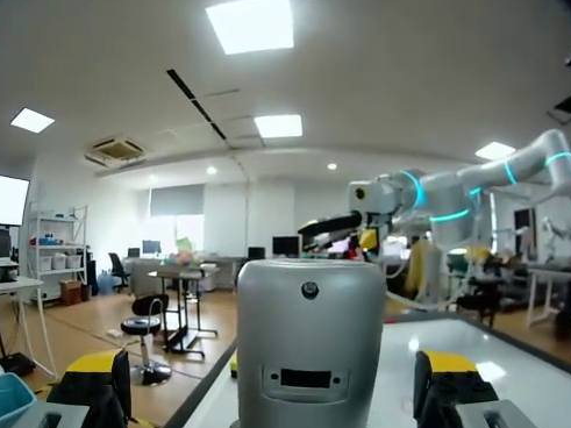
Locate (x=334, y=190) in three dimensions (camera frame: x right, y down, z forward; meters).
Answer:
(0.982, -0.493, 4.911)

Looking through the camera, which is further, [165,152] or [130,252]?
[130,252]

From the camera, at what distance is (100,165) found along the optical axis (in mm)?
3829

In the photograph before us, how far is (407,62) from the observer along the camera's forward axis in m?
1.790

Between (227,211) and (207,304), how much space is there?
1905mm

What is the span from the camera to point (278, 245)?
4.750 metres

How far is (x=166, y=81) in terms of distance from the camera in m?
2.067

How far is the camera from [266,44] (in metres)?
1.698

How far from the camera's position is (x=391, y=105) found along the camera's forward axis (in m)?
2.581

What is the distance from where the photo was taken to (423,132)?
3.075 meters

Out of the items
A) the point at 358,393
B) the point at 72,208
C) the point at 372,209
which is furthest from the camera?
the point at 72,208

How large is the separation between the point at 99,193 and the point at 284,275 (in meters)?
5.578

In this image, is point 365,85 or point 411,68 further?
point 365,85

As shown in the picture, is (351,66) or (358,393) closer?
(358,393)

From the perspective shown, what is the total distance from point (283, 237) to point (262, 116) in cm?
245.9

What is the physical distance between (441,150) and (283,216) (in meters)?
3.264

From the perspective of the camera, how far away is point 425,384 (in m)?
0.064

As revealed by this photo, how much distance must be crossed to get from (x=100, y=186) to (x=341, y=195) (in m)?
5.024

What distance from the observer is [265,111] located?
2903mm

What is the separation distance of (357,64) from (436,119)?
4.841 ft

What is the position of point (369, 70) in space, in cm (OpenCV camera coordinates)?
(81.9, -144.0, 203.4)

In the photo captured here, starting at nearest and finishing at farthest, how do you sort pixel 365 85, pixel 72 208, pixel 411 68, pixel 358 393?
1. pixel 358 393
2. pixel 411 68
3. pixel 365 85
4. pixel 72 208

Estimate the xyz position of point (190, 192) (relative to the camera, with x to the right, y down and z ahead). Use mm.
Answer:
(-2016, -498, 4979)
